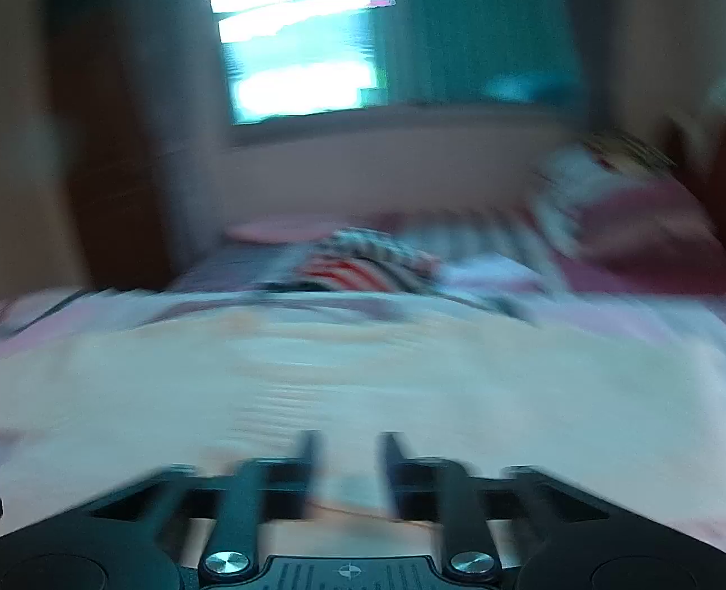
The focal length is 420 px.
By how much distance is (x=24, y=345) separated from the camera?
0.32 meters

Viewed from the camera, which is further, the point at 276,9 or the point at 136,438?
the point at 276,9

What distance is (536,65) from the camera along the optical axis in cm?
157.0

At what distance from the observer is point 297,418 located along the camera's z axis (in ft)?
0.68

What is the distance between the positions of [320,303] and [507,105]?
162.6cm

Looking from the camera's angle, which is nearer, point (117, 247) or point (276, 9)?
point (276, 9)

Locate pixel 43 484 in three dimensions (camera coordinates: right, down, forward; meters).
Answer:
(-0.172, 0.096, 0.158)

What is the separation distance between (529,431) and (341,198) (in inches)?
68.48

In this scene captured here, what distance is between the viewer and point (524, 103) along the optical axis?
158.5 cm

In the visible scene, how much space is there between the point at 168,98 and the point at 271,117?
1.629 ft

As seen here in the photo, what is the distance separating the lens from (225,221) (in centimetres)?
195.9

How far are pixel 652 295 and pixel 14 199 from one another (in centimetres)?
293.8

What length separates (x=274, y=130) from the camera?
1789mm

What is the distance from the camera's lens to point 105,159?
6.230ft

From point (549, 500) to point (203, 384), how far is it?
0.22 meters

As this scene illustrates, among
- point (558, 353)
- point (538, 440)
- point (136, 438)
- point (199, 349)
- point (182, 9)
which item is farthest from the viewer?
point (182, 9)

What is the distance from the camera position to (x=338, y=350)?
0.27 m

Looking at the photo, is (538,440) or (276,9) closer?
(538,440)

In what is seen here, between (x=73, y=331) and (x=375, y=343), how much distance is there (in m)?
0.30

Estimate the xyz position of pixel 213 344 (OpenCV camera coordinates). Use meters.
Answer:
(-0.109, 0.035, 0.290)

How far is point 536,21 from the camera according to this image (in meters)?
1.49

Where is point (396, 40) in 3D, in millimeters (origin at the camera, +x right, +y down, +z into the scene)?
(155, -1142, 1615)

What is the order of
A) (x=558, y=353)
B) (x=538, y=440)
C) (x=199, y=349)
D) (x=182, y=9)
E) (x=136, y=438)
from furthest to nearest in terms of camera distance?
(x=182, y=9)
(x=199, y=349)
(x=558, y=353)
(x=136, y=438)
(x=538, y=440)
